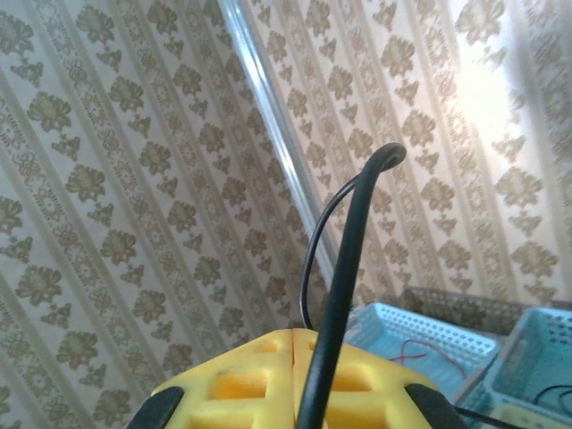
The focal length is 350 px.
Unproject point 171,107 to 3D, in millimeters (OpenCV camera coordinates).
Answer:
(-252, -229, 746)

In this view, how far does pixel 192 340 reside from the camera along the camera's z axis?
757mm

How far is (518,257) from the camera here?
2.015ft

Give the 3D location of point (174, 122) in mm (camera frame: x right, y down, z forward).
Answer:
(-246, -197, 751)

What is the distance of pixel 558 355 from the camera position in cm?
58.0

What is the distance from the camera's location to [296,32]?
2.471 ft

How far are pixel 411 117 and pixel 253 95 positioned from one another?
1.337 feet

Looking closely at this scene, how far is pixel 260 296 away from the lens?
0.867 meters

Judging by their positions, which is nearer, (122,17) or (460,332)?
(460,332)

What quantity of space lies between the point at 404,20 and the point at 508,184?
0.326 meters

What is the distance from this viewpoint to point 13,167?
1.904 feet

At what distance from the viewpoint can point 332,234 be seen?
952mm

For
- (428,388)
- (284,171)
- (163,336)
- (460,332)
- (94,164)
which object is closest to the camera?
(428,388)

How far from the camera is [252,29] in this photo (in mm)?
836

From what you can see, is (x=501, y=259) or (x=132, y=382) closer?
(x=501, y=259)

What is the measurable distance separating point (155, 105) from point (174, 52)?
0.429 feet

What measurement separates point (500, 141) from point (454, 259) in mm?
261

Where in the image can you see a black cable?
(344,268)
